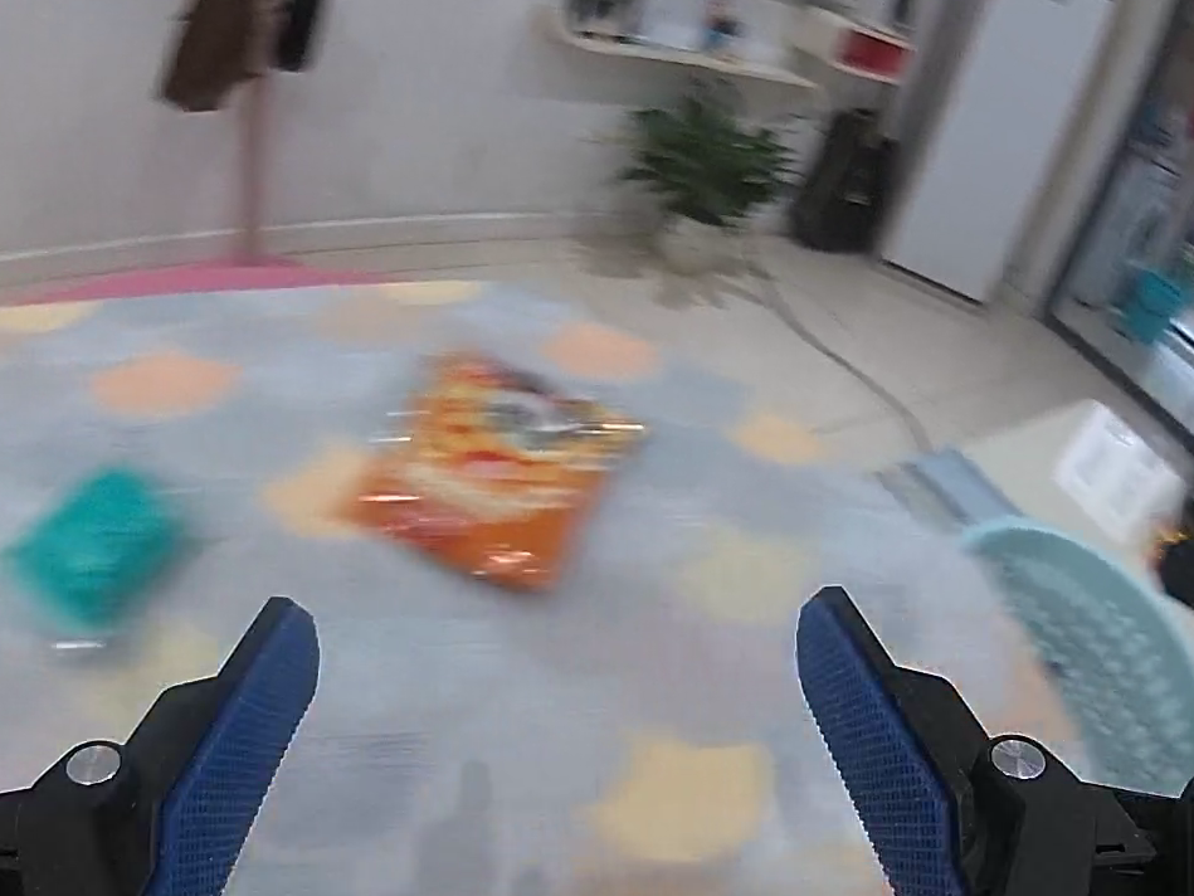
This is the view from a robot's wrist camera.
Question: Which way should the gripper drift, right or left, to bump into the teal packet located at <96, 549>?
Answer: Left

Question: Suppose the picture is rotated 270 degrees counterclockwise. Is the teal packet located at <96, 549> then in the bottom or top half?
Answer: Top

